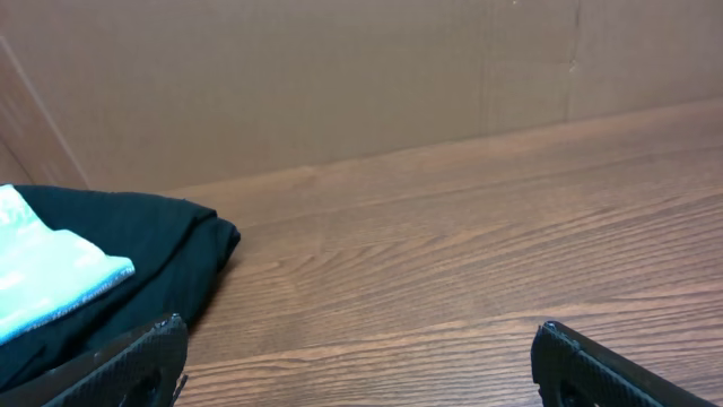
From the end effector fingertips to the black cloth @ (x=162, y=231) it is 31.7 centimeters.
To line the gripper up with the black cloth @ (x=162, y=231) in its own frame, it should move 19.1 centimeters left and 10.4 centimeters down.
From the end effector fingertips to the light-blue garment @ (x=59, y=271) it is 31.0 centimeters.
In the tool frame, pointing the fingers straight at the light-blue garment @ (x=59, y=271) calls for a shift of 24.1 centimeters left and 10.3 centimeters down.
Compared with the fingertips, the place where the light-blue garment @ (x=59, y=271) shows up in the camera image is higher.
